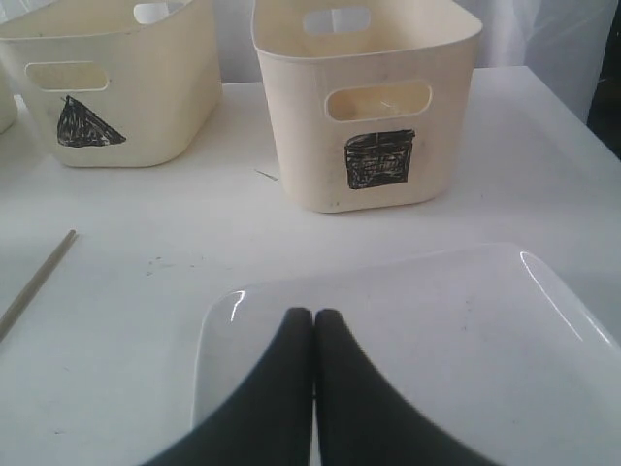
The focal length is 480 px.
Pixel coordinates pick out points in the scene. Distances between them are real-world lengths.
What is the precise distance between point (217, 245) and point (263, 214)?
5.7 cm

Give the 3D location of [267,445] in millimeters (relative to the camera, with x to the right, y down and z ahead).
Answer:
(-5, 30, 62)

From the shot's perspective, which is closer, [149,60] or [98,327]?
[98,327]

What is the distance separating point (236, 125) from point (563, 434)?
1.622 ft

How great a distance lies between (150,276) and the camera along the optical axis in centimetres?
39.6

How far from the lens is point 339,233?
421 millimetres

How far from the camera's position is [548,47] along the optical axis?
27.04 inches

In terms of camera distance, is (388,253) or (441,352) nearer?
(441,352)

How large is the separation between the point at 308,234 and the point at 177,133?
0.220m

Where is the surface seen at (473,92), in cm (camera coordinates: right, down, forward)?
(22.1, -16.4, 64.9)

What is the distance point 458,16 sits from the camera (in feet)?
1.226

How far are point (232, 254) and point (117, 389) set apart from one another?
139 mm

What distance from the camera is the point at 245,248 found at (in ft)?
1.361

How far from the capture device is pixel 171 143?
0.541 meters

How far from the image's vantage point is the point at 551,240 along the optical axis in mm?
390

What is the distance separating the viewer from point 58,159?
0.547 m

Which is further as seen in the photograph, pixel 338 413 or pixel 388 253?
pixel 388 253
